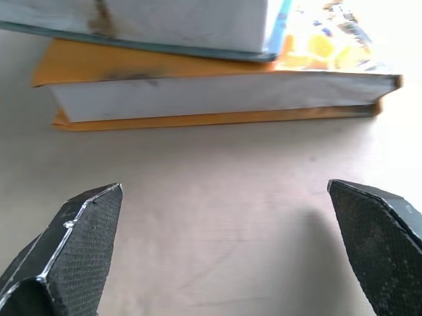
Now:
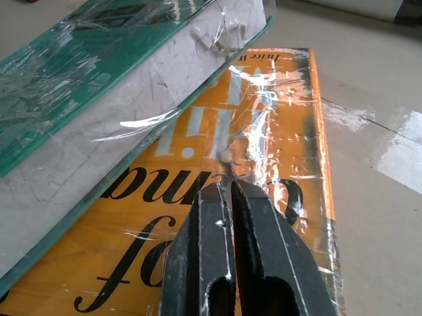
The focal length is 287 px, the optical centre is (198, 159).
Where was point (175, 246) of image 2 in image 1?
on the gripper
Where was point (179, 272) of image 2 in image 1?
on the gripper
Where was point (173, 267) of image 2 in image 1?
on the gripper
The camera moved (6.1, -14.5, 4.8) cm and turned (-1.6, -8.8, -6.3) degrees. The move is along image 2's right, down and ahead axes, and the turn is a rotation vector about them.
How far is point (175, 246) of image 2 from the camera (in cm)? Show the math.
In image 1: it moves with the camera, so can't triangulate
Depth by eye ≈ 6.8 cm
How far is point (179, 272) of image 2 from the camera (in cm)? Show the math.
In image 1: it moves with the camera, so can't triangulate
Depth by eye ≈ 6.2 cm
